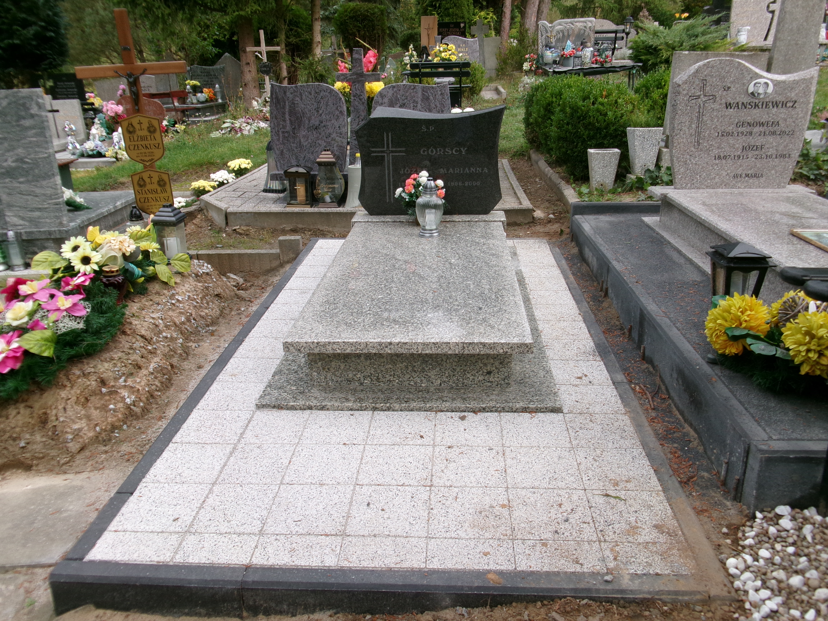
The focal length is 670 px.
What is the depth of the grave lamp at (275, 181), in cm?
483.6
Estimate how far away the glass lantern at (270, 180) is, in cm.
483.6
